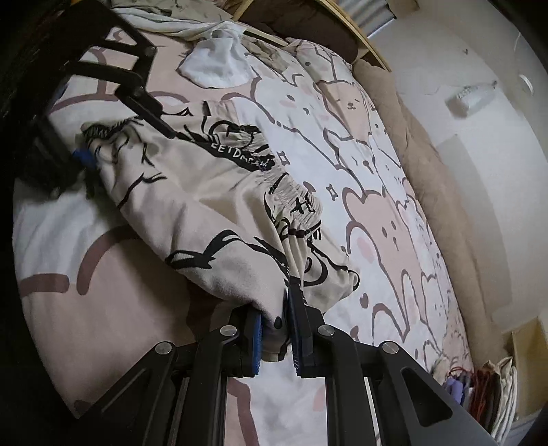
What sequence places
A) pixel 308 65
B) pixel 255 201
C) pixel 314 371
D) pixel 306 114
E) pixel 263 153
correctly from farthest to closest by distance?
pixel 308 65 > pixel 306 114 > pixel 263 153 > pixel 255 201 > pixel 314 371

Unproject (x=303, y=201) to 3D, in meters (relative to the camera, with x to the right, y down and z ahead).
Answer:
(0.025, -0.032, 0.196)

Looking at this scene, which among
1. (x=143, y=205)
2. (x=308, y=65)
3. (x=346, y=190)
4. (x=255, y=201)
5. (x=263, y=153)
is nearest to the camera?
(x=143, y=205)

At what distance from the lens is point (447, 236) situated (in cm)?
73.9

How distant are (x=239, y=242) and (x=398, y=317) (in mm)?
330

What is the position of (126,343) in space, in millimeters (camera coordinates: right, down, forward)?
(-91, 65, 92)

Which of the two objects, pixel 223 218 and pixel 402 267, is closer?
pixel 223 218

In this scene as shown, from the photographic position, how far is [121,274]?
0.358ft

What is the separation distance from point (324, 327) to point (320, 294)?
0.10 meters

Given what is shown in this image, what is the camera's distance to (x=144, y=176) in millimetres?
102

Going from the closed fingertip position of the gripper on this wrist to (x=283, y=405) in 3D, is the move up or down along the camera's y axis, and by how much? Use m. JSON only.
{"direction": "down", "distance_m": 0.099}

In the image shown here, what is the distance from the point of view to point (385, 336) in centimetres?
25.6

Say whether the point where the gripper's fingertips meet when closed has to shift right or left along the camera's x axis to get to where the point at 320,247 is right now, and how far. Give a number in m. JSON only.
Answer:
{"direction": "right", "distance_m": 0.039}

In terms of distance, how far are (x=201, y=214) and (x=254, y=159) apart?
0.322ft

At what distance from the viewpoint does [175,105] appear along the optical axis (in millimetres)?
190

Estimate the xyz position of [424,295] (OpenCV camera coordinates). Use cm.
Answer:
(38.0, 15.3, 42.8)

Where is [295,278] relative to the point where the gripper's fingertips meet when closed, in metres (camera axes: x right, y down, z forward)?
(0.014, -0.004, 0.028)

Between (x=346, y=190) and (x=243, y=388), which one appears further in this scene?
(x=346, y=190)

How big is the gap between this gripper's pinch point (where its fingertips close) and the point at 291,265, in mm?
37

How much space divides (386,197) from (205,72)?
498 mm

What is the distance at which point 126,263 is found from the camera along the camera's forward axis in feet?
0.37

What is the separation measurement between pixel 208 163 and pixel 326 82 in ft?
2.21

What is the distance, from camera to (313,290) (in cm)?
17.5

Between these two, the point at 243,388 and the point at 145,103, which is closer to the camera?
the point at 145,103

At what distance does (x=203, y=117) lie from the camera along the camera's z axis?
6.88 inches

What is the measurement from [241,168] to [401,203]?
1.937 ft

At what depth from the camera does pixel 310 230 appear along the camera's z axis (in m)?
0.19
